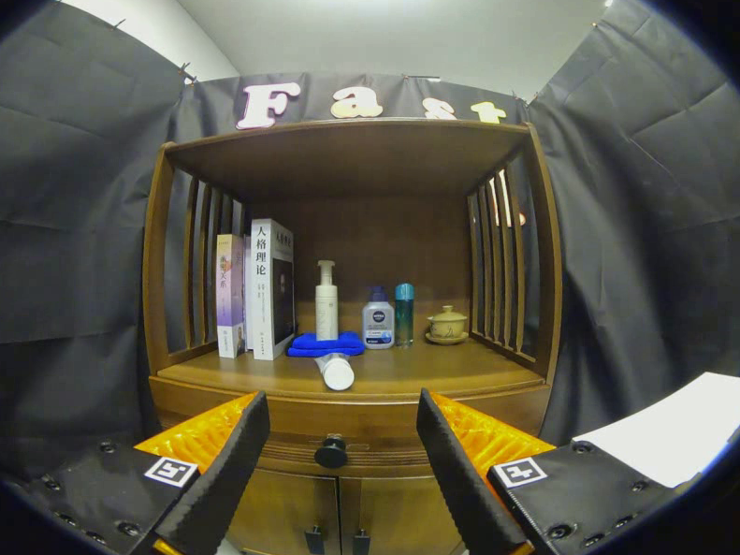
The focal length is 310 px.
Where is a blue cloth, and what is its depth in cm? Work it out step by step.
Position in the image: (308, 346)
Endpoints: (290, 346), (363, 342)
Apparent size = sqrt((363 - 290)**2 + (346 - 342)**2) = 73 px
True size ~ 12.9 cm
Distance = focal length * true size / apparent size = 310 * 12.9 / 73 = 54.8 cm
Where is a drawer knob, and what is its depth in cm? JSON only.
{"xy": [332, 452], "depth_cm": 27.5}
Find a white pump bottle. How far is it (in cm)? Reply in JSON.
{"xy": [325, 293], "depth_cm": 58.8}
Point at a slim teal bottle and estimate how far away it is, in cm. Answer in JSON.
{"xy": [403, 293], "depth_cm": 58.3}
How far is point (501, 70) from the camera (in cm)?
158.0
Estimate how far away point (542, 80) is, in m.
1.479
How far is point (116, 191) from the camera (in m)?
0.799
